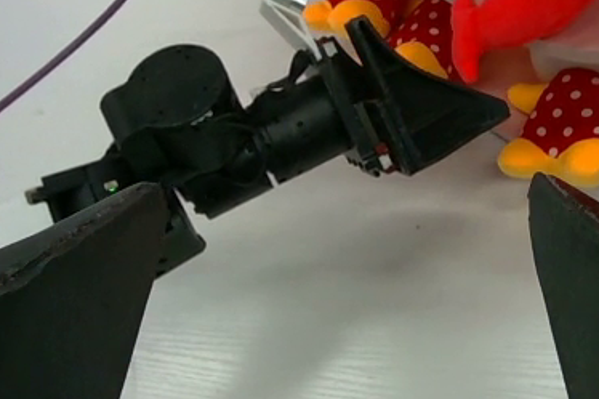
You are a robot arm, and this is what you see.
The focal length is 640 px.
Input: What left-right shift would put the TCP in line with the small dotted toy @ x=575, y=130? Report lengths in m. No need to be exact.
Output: right by 0.17
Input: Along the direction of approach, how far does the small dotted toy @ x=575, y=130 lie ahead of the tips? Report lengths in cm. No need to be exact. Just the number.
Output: 22
